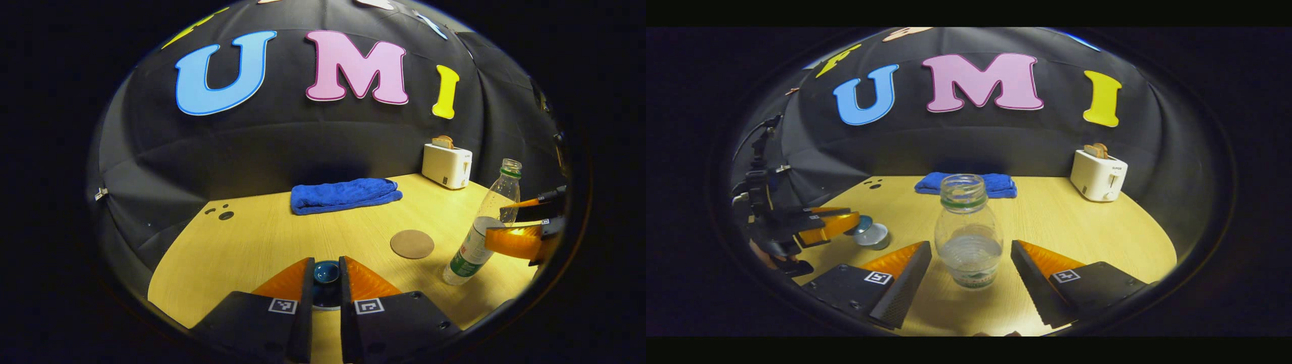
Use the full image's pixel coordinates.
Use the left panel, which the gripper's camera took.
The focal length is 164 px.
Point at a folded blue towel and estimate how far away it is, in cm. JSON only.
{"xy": [345, 194], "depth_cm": 54.4}
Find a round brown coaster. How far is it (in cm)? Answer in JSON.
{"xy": [411, 245], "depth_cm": 28.7}
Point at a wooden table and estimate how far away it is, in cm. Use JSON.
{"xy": [251, 243], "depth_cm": 33.8}
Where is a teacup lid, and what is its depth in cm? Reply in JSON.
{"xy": [326, 271], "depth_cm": 11.7}
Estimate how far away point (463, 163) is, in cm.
43.6
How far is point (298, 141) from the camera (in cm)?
48.7
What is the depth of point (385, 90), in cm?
42.8
